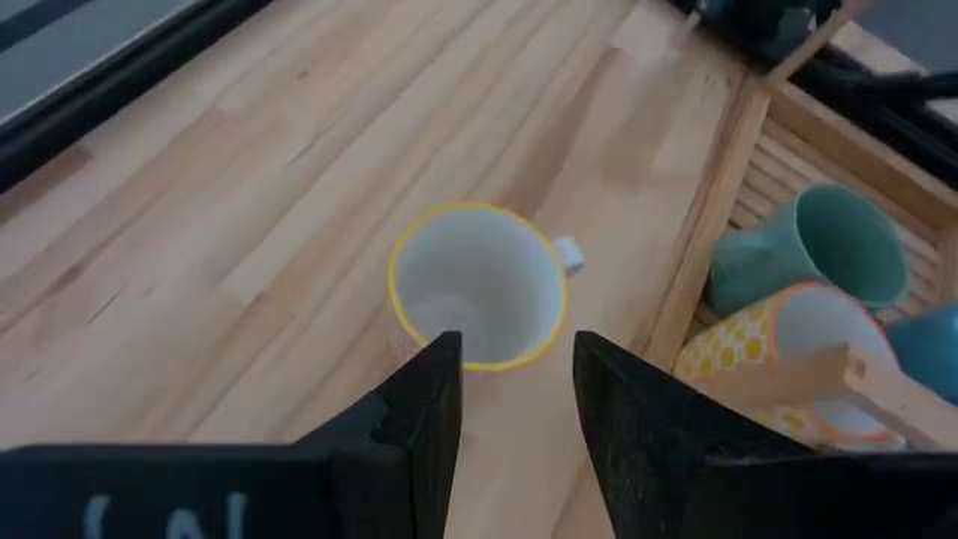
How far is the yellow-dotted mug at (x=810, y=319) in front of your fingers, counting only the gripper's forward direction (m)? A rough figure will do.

The yellow-dotted mug at (x=810, y=319): 0.16m.

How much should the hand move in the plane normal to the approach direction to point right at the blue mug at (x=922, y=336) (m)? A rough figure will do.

Shift 0.28m to the right and 0.09m down.

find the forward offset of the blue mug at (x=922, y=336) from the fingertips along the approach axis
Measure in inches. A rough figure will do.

The blue mug at (x=922, y=336) is 8in ahead.

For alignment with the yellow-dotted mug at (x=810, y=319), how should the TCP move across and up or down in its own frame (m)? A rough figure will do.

Go 0.18m to the right and 0.06m down.

